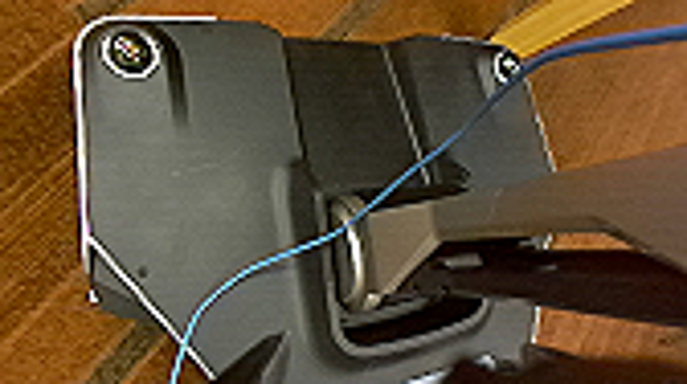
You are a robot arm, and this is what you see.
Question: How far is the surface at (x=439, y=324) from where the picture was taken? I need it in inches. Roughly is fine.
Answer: Roughly 17 in

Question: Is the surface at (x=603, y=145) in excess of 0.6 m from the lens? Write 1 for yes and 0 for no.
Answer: 1

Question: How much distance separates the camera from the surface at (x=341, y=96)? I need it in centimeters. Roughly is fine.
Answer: Roughly 52 cm

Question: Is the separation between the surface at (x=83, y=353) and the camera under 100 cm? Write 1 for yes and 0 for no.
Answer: 1

